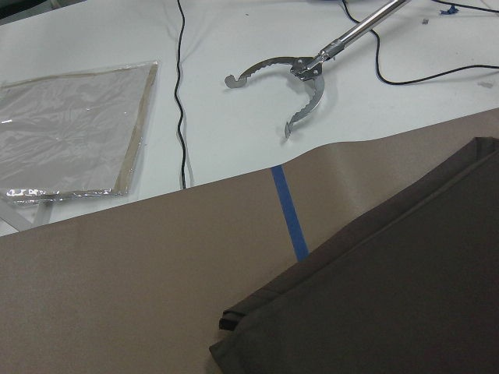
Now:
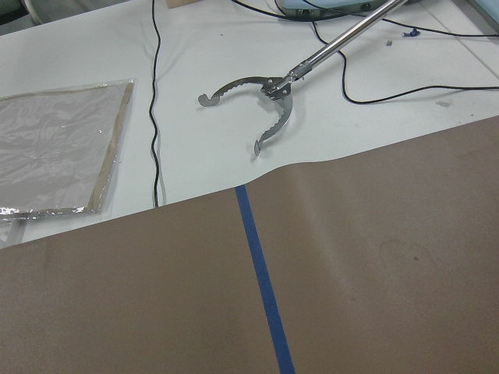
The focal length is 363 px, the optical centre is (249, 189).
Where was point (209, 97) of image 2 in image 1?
[236, 78]
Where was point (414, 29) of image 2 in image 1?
[452, 6]
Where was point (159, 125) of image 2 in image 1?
[185, 107]
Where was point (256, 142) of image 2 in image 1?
[287, 124]
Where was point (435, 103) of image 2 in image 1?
[476, 83]
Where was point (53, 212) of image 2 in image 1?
[79, 194]
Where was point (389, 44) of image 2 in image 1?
[425, 22]
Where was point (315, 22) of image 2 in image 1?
[345, 1]
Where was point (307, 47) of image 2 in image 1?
[338, 26]
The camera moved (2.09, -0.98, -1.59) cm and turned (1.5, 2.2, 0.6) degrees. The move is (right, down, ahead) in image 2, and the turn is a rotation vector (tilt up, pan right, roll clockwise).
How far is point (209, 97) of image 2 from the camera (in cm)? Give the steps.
In image 1: (236, 78)
Lens distortion: small
Corrected for the turn = (236, 78) rotated by (-1.5, -2.2, -0.6) degrees = (221, 88)
Parallax in x = 221 - 209 = 12 px
Pixels from centre = 221 - 249 = -28 px
Depth = (focal length * move right - pixels from centre * move ahead) / parallax = (363 * 2.09 - (-28) * (-1.59)) / 12 = (758.67 - 44.52) / 12 = 714.15 / 12 = 59.5 cm
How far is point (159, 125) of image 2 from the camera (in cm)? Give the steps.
In image 1: (185, 107)
Lens distortion: small
Corrected for the turn = (185, 107) rotated by (-1.5, -2.2, -0.6) degrees = (170, 117)
Parallax in x = 170 - 159 = 11 px
Pixels from centre = 170 - 249 = -79 px
Depth = (focal length * move right - pixels from centre * move ahead) / parallax = (363 * 2.09 - (-79) * (-1.59)) / 11 = (758.67 - 125.61) / 11 = 633.06 / 11 = 57.6 cm
